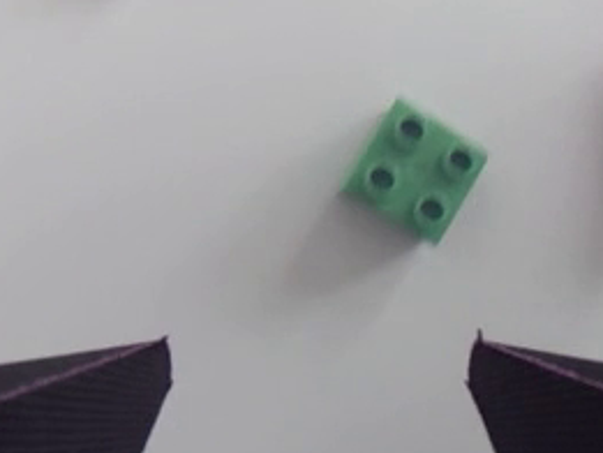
required jaw opening for the small green brick (inches) = 1.2
